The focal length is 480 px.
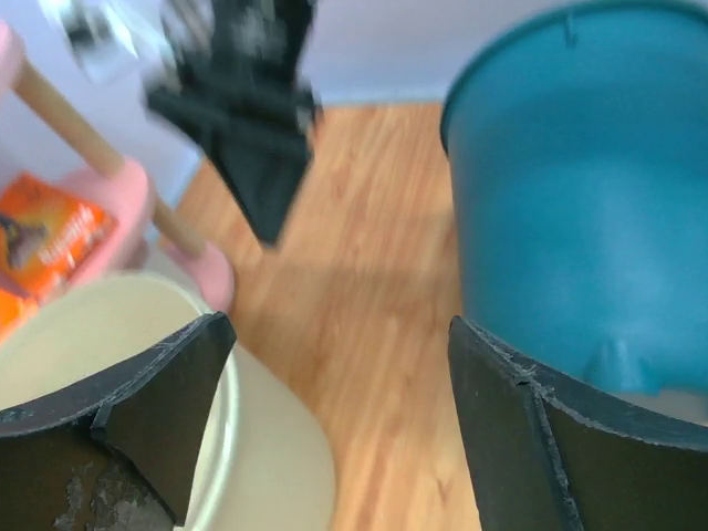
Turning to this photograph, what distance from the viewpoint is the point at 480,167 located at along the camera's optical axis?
0.373 meters

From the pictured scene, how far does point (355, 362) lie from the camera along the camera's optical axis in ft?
1.720

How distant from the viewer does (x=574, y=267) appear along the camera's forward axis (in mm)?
296

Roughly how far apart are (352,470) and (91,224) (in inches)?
13.68

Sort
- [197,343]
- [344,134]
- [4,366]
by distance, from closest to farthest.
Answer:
[197,343] → [4,366] → [344,134]

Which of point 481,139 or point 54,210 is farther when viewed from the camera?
point 54,210

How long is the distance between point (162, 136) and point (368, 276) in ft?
1.409

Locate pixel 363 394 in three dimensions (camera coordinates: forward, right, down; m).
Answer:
(0.501, 0.009, 0.135)

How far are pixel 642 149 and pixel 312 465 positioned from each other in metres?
0.333

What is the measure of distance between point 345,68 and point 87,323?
588mm

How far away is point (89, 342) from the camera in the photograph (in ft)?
1.267

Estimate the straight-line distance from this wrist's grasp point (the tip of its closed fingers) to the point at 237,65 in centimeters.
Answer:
19.6

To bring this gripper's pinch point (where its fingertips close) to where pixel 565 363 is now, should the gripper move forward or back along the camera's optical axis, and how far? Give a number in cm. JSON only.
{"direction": "forward", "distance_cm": 13.0}

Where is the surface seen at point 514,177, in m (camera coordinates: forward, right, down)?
(0.344, 0.114, -0.062)

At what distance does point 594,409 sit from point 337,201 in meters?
0.592

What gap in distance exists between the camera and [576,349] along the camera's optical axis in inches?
10.94

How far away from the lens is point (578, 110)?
0.332 meters

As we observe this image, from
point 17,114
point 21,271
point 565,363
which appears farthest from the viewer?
point 17,114

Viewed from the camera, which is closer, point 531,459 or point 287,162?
point 531,459

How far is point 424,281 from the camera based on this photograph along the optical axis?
0.552 meters

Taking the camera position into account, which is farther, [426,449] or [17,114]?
[17,114]

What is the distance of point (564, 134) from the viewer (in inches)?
13.02

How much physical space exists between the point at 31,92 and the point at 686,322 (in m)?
0.526

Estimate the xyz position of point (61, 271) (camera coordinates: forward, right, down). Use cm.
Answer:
(42.9, -27.0, 0.6)

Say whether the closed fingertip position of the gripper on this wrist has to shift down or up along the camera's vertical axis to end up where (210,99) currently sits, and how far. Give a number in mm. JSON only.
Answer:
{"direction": "up", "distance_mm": 115}

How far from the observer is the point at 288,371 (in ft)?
1.783

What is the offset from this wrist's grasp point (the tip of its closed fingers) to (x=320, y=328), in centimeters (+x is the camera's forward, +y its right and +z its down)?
(41.2, -3.4, 5.5)
